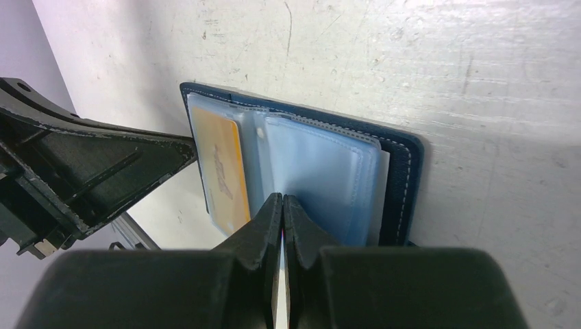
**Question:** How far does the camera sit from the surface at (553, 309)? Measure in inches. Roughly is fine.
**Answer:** About 3 in.

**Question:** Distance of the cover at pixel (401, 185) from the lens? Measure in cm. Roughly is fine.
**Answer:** About 10 cm.

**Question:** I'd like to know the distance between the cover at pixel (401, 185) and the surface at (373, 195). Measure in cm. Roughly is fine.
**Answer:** About 1 cm.

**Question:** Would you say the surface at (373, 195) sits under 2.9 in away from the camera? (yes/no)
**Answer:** No.

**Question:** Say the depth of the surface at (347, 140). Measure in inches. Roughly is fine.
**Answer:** About 4 in.

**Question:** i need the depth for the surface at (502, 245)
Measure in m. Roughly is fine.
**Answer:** About 0.09 m.

